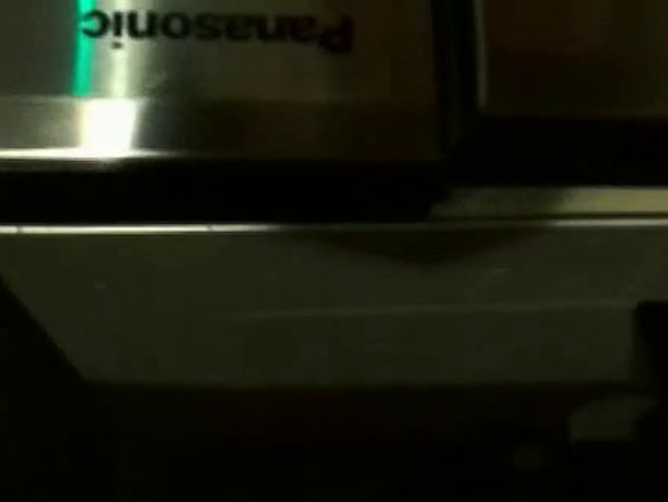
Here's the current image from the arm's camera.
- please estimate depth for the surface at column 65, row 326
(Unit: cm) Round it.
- About 30 centimeters.
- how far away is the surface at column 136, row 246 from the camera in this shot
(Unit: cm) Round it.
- About 23 centimeters.
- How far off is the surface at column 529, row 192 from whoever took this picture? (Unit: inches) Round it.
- About 9 inches.
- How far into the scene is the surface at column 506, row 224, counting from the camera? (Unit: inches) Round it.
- About 9 inches.
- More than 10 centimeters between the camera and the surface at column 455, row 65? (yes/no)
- Yes.
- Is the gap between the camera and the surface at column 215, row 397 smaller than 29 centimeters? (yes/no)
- No.
